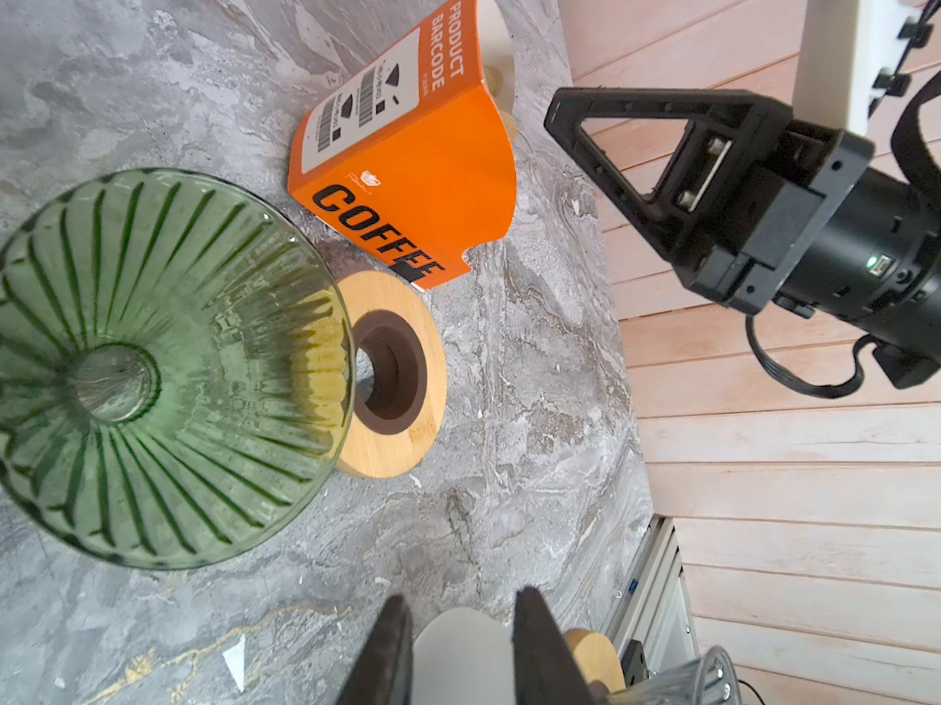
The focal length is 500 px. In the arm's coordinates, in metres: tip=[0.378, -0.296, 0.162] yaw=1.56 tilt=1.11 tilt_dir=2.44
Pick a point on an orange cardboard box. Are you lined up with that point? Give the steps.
Orange cardboard box: pixel (400, 155)
Where the gripper would land if lowered vertically: (132, 562)
Error right in the image ≈ 0.052 m
Error up in the image ≈ 0.157 m
Image right, in the arm's axes = (cos(yaw), sin(yaw)) = (cos(1.56), sin(1.56)) = (0.011, 1.000)
Image up, in the arm's axes = (-sin(yaw), cos(yaw)) = (-1.000, 0.011)
Move = error right × image right + error up × image up = 0.052 × (0.011, 1.000) + 0.157 × (-1.000, 0.011) = (-0.156, 0.054) m
Goal = tip + move = (0.378, -0.296) + (-0.156, 0.054) = (0.222, -0.242) m
Length of the move = √((-0.156)² + 0.054²) = 0.165 m
Lined up (within 0.02 m)? 0.165 ≥ 0.02, so no
